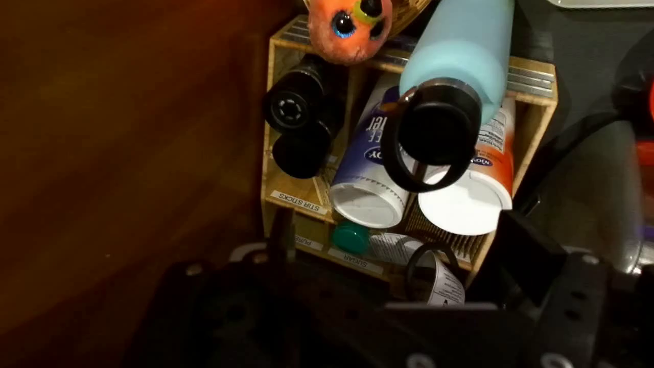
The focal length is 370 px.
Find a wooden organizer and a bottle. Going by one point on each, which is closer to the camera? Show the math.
Wooden organizer: at (300, 194), depth: about 54.2 cm
Bottle: at (452, 81), depth: about 23.4 cm
Compare the depths: 23.4 < 54.2
Closer: bottle
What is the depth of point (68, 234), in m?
0.25
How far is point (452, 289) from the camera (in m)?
0.46
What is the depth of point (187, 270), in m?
0.11
